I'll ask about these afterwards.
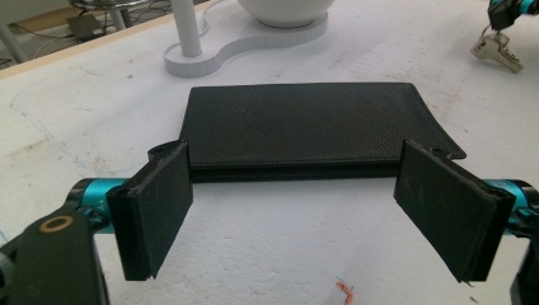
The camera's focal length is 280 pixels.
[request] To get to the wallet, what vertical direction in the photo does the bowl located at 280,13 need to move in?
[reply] down
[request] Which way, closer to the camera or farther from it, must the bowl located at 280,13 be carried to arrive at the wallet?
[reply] closer
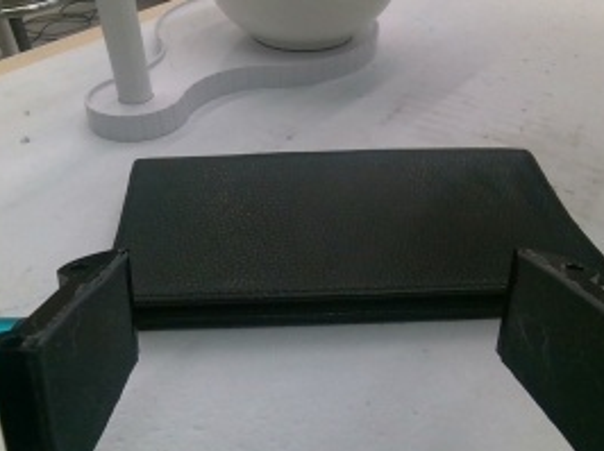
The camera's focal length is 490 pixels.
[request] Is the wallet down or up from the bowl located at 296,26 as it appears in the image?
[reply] down
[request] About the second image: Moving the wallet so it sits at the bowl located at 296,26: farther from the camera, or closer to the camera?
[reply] farther
